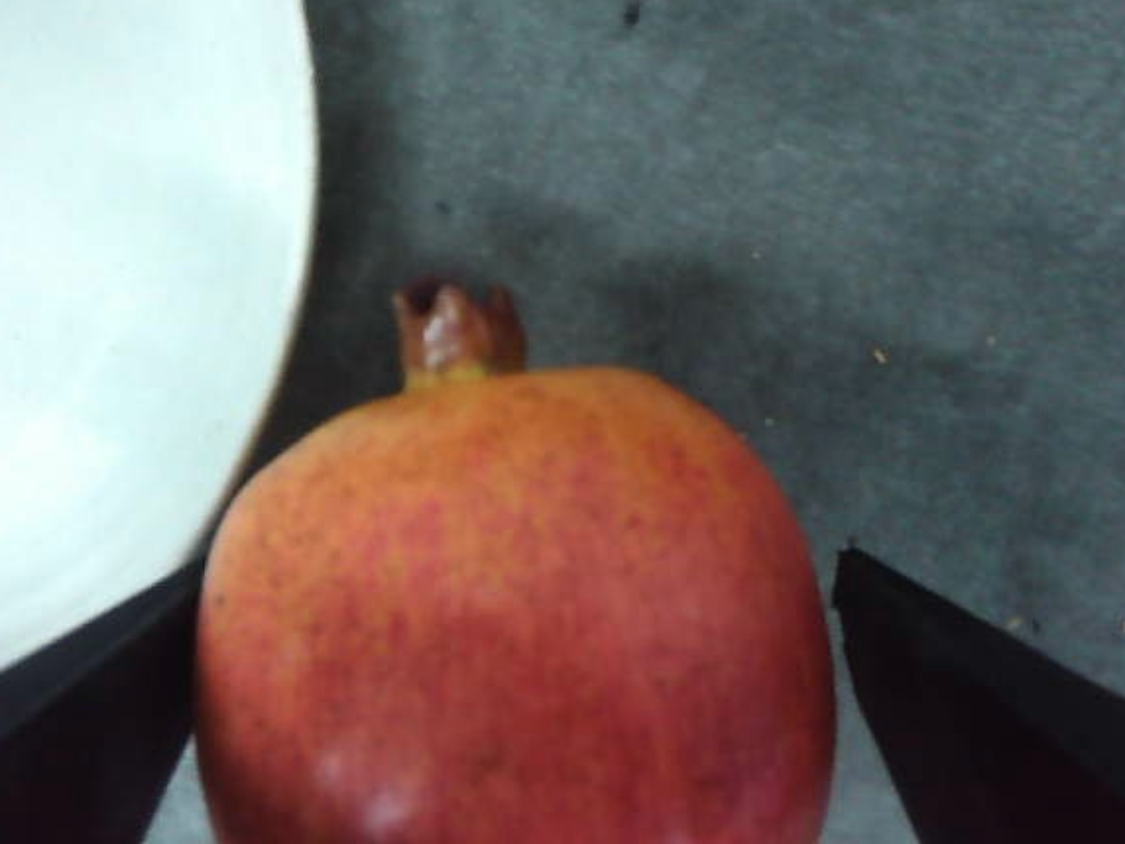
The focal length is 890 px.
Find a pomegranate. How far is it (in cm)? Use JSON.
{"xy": [510, 606], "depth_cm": 8.0}
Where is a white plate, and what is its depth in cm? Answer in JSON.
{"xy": [105, 120], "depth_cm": 15.8}
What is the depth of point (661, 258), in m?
0.145
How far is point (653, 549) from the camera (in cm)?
8.4
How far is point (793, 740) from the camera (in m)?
0.085
